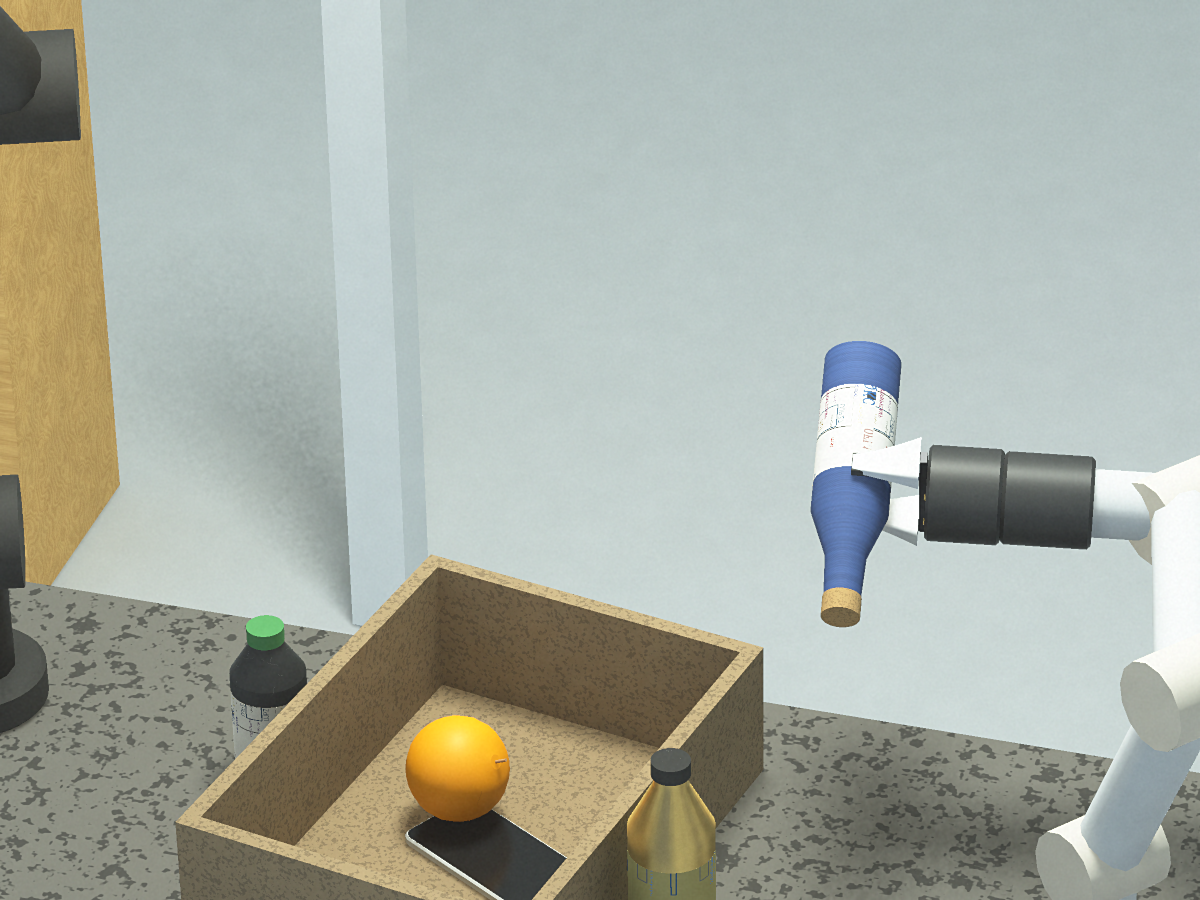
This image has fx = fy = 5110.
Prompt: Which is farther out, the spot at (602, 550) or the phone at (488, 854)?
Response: The spot at (602, 550) is the more distant one.

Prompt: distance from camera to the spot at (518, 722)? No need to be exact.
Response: It's 4.2 metres away.

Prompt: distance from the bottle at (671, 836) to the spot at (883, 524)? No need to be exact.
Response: About 0.3 metres apart.

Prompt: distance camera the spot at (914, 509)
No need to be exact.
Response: 3.9 metres from the camera.

